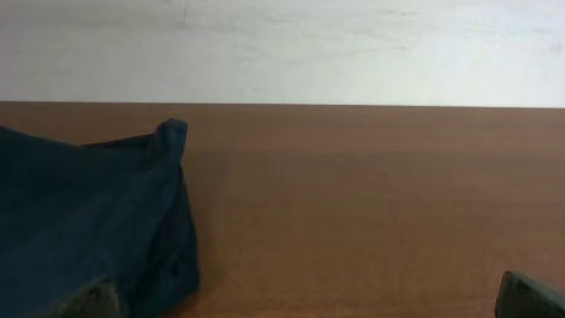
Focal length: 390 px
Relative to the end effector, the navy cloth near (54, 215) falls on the left.
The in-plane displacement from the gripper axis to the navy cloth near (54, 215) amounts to 0.194 m left and 0.097 m down.
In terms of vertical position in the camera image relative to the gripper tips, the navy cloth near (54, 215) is further up.
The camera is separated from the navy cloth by 0.293 m.
